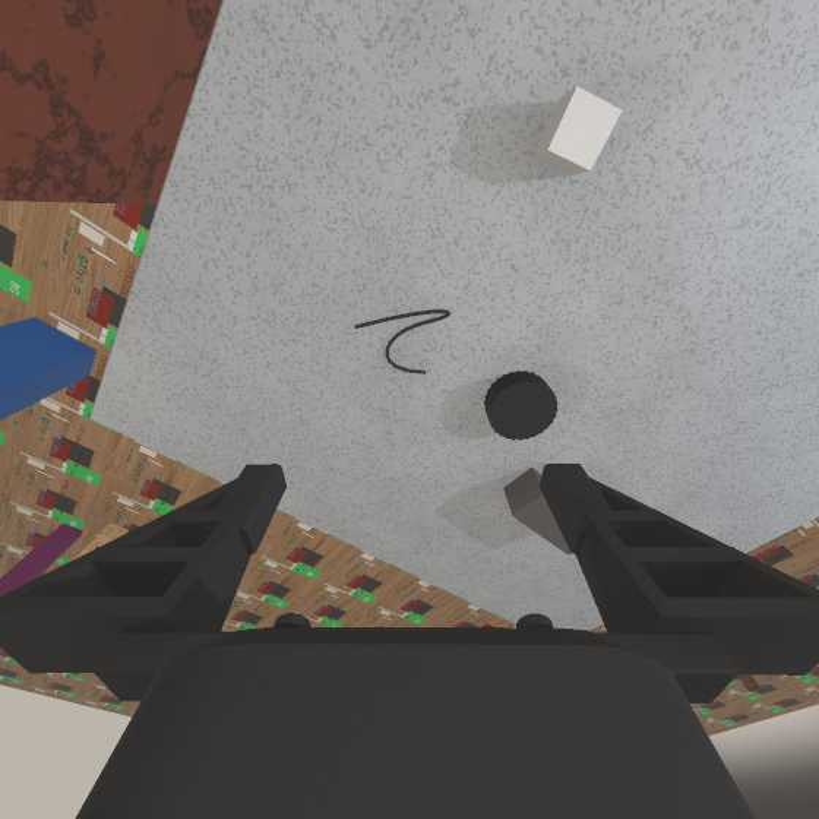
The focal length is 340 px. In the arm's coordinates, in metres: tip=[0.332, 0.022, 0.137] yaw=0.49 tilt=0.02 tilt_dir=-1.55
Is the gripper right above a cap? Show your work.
Cap: pixel (519, 405)
Where the gripper would land: (414, 312)
Error right in the image ≈ 0.088 m
Error up in the image ≈ -0.073 m
Image right, in the arm's axes = (cos(yaw), sin(yaw)) = (cos(0.49), sin(0.49)) = (0.882, 0.471)
Image up, in the arm's axes = (-sin(yaw), cos(yaw)) = (-0.471, 0.882)
Move = error right * image right + error up * image up = 0.088 * (0.882, 0.471) + (-0.073) * (-0.471, 0.882) = (0.112, -0.023) m
Goal = tip + move = (0.332, 0.022) + (0.112, -0.023) = (0.444, -0.001) m
Length of the move = sqrt(0.112^2 + (-0.023)^2) = 0.114 m
Lined up (within 0.02 m)? 0.114 >= 0.02, so no
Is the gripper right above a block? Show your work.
Block: pixel (576, 132)
Where the gripper would land: (414, 312)
Error right in the image ≈ 0.090 m
Error up in the image ≈ 0.104 m
Image right, in the arm's axes = (cos(yaw), sin(yaw)) = (cos(0.49), sin(0.49)) = (0.882, 0.471)
Image up, in the arm's axes = (-sin(yaw), cos(yaw)) = (-0.471, 0.882)
Move = error right * image right + error up * image up = 0.090 * (0.882, 0.471) + 0.104 * (-0.471, 0.882) = (0.030, 0.134) m
Goal = tip + move = (0.332, 0.022) + (0.030, 0.134) = (0.362, 0.156) m
Length of the move = sqrt(0.030^2 + 0.134^2) = 0.137 m
Lined up (within 0.02 m)? 0.137 >= 0.02, so no
